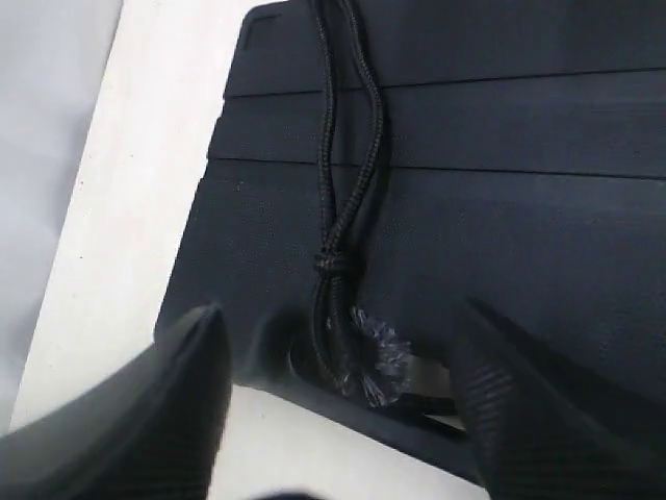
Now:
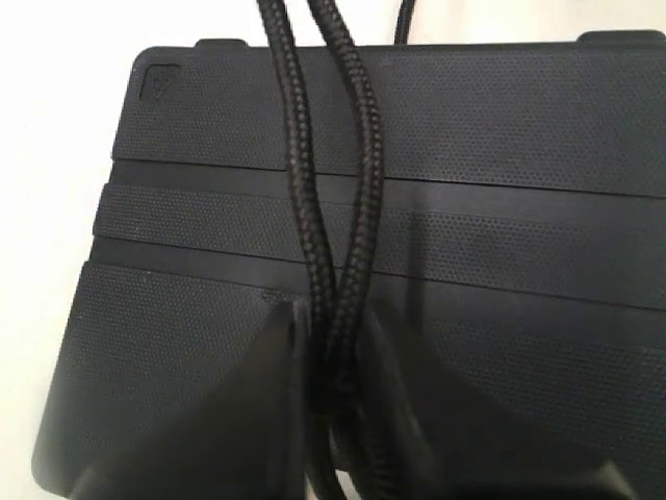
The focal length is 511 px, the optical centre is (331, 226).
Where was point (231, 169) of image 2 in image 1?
[311, 94]
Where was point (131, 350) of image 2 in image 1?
[229, 243]
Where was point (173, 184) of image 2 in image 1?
[267, 112]
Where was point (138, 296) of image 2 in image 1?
[236, 202]
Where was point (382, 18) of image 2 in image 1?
out of view
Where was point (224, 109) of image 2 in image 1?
[309, 46]
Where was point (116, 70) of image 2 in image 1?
hidden
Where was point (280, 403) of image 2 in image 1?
on the gripper
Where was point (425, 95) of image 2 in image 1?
out of view
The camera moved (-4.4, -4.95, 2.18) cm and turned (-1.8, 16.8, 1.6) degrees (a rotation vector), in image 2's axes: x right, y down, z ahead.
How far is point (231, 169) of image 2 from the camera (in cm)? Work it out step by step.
Same point in image 1: (311, 94)
Lens distortion: small
Corrected for the turn = (311, 94) rotated by (1.8, -16.8, -1.6) degrees = (149, 71)
Disparity in y = 71 - 169 = -98 px
Pixels from centre = 71 - 226 = -155 px
Depth = (focal length * move down - pixels from centre * move ahead) / disparity = (511 * (-4.95) - (-155) * 2.18) / (-98) = (-2529.45 - (-337.9)) / (-98) = -2191.55 / (-98) = 22.4 cm
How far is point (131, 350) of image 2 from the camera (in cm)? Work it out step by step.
Same point in image 1: (229, 243)
Lens distortion: small
Corrected for the turn = (229, 243) rotated by (1.8, -16.8, -1.6) degrees = (59, 233)
Disparity in y = 233 - 350 = -117 px
Pixels from centre = 233 - 226 = 7 px
Depth = (focal length * move down - pixels from centre * move ahead) / disparity = (511 * (-4.95) - 7 * 2.18) / (-117) = (-2529.45 - 15.26) / (-117) = -2544.71 / (-117) = 21.7 cm
